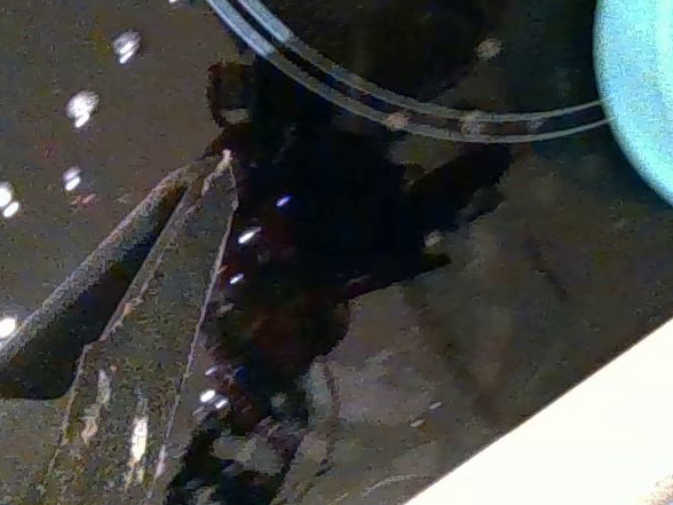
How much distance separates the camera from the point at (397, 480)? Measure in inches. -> 8.2 inches.
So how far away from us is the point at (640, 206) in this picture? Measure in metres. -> 0.196 metres.
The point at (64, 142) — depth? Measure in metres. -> 0.184 metres.
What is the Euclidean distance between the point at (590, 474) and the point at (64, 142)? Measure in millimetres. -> 161 millimetres.
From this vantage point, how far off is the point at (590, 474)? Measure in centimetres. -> 20.1 centimetres.
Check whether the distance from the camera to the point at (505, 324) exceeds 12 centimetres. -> Yes.
